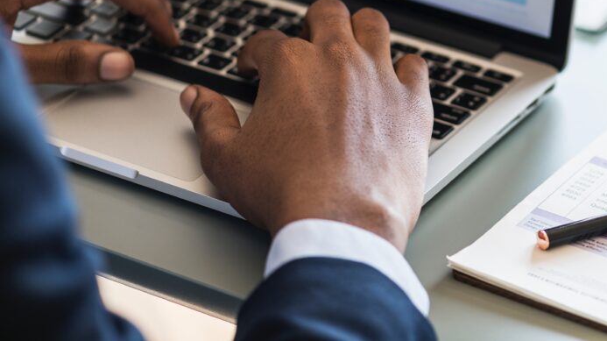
Using depth, how far is the white shirt cuff at (345, 250) from the laptop keyboard at (226, 39)? Roughly is fine.
Answer:
Close to 25 centimeters.
